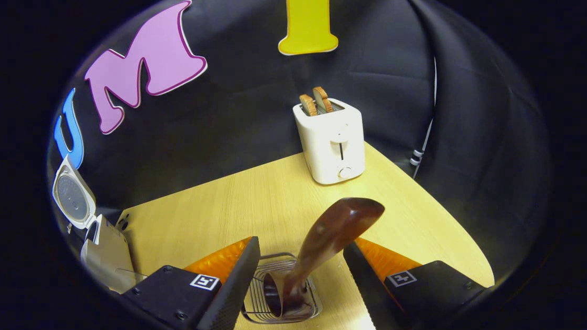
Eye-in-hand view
**Locate the dark brown wooden spoon with one point. If something is missing from the image, reply "absent".**
(326, 237)

**Where in the image do you see a pale wooden tabletop, and how far from the camera (in millimetres)? If something is missing from the image, reply "absent".**
(231, 206), 380 mm

